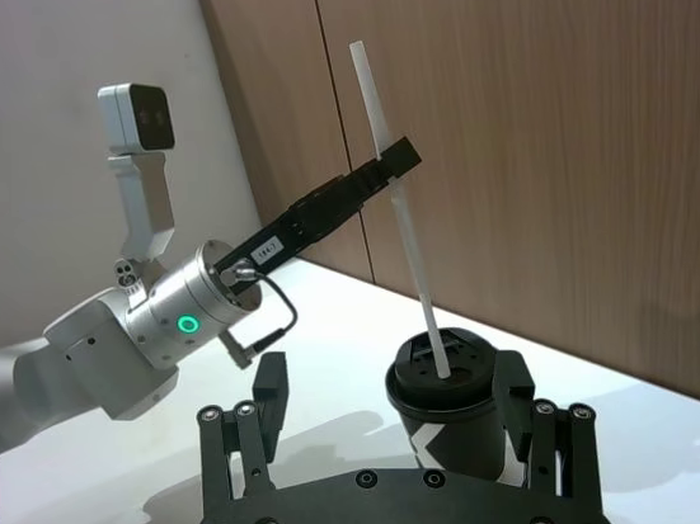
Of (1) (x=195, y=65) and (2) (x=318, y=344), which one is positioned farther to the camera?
(1) (x=195, y=65)

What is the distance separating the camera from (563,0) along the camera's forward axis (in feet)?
1.210

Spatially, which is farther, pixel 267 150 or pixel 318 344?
pixel 267 150

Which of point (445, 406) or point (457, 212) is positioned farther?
point (457, 212)

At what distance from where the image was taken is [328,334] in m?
0.636

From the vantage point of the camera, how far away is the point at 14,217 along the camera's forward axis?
0.797m

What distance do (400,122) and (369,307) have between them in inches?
9.81

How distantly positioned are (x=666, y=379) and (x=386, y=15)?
441 millimetres

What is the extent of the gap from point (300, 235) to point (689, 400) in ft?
1.160

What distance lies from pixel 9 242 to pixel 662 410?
910 mm

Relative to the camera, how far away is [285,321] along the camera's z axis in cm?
69.7

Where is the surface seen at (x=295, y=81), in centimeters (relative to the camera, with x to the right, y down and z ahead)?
(-7.8, -25.7, 71.2)

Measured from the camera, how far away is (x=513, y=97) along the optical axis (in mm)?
435

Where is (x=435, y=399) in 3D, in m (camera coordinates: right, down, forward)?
(0.055, 0.089, 0.323)

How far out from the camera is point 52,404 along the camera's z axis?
0.339 meters

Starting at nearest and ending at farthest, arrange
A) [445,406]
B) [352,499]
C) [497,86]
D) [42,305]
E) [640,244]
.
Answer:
[352,499]
[445,406]
[640,244]
[497,86]
[42,305]

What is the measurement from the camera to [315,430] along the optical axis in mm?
472

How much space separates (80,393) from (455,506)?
314 millimetres

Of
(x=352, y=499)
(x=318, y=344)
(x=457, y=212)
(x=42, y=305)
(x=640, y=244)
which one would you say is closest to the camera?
(x=352, y=499)

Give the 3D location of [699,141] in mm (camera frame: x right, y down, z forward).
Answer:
(238, -82, 333)

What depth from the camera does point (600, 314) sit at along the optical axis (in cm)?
45.0

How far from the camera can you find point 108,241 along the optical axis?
0.884m

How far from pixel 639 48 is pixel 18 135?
834 millimetres
